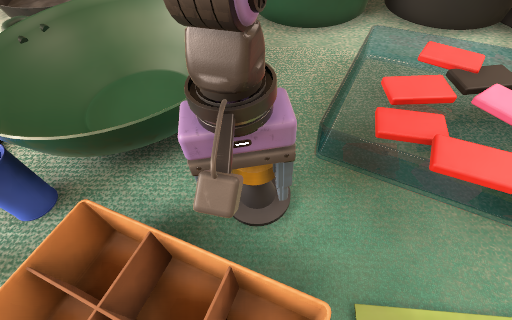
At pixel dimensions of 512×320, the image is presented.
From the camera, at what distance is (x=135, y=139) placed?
0.344 meters

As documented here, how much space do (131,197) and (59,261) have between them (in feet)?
0.427

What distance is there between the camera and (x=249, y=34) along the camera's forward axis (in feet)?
0.530

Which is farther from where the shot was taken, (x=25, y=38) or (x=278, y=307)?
(x=25, y=38)

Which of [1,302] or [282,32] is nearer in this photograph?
[1,302]

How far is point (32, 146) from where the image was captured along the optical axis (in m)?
0.325

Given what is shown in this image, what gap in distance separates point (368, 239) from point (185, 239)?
0.823 feet

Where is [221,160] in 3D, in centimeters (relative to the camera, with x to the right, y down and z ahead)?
(-2.1, 0.0, 16.7)

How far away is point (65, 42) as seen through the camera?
56.3cm

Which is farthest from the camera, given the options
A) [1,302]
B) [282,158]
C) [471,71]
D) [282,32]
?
[282,32]

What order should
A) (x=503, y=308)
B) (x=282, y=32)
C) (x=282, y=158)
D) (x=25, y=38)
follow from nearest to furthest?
(x=282, y=158)
(x=503, y=308)
(x=25, y=38)
(x=282, y=32)

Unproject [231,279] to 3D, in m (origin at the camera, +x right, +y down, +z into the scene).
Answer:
(-0.026, 0.125, 0.281)

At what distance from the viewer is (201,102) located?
0.635 feet

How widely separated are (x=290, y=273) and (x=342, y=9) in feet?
2.173

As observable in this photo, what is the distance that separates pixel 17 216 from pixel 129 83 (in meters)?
0.330

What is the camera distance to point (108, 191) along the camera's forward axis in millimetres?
433

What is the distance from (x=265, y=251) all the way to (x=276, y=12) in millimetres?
636

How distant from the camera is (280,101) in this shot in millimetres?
225

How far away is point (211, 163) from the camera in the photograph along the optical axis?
0.477 ft

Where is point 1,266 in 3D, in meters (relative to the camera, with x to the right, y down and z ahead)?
(-0.346, 0.145, 0.366)

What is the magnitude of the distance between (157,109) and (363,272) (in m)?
0.456

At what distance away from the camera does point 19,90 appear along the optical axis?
0.478m

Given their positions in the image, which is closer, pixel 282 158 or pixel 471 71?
pixel 282 158
